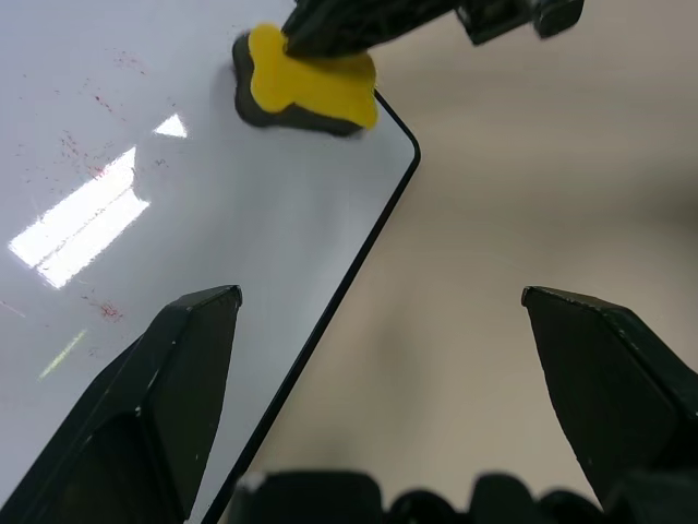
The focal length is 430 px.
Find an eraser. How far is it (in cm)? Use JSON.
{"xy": [312, 82], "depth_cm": 17.5}
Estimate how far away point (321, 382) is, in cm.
18.2
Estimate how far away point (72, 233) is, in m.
0.138
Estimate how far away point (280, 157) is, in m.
0.195
